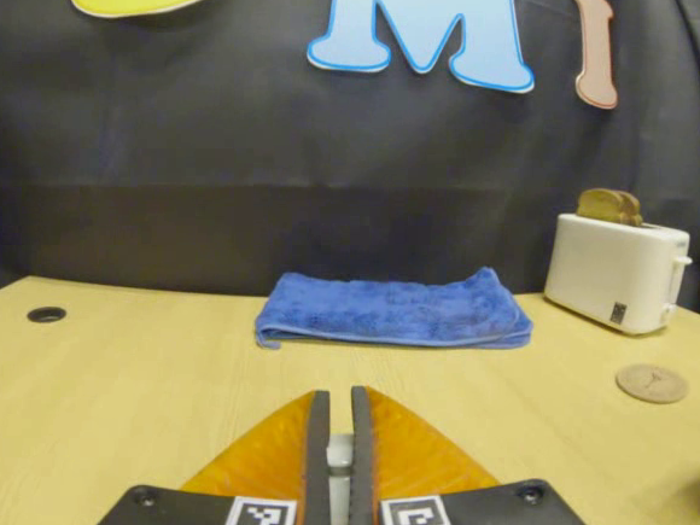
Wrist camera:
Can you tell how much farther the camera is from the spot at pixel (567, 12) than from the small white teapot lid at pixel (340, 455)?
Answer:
16.2 inches.
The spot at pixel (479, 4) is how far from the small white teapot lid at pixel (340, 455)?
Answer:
27.8 inches.
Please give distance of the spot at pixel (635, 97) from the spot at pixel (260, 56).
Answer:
29.5 inches.
